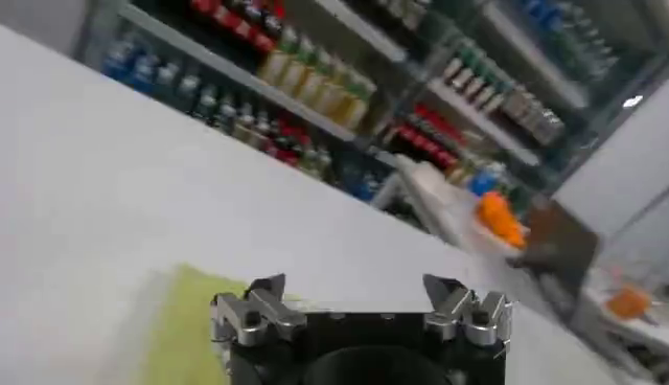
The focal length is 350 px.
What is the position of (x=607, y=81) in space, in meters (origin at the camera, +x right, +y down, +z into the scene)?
(1.320, -0.562, 1.659)

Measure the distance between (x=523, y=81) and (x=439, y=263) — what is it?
142.7cm

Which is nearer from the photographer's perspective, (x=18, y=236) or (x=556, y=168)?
(x=18, y=236)

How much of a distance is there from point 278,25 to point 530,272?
1155mm

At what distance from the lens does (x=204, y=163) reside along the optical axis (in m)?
0.461

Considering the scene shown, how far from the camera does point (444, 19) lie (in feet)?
3.934

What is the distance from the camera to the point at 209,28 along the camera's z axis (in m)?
1.117

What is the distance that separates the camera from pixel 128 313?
247 millimetres

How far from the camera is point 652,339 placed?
1.382 m

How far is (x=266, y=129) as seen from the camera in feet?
4.322

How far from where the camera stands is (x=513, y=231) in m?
1.239

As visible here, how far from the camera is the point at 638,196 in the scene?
2881 mm

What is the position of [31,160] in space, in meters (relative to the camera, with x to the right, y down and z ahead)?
(-0.267, -0.032, 0.301)

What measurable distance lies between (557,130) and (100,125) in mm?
1920

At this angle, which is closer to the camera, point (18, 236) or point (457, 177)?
point (18, 236)

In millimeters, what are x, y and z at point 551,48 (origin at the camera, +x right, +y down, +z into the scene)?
(952, -653, 1508)

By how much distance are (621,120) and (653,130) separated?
273 millimetres

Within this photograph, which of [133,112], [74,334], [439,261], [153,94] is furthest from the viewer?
[153,94]

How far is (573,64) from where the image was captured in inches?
61.62

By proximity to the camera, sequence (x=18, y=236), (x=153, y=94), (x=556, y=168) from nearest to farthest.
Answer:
(x=18, y=236) < (x=153, y=94) < (x=556, y=168)

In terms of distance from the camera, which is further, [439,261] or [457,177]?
[457,177]

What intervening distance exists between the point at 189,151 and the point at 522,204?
177.2cm

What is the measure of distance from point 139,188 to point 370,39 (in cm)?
110.2
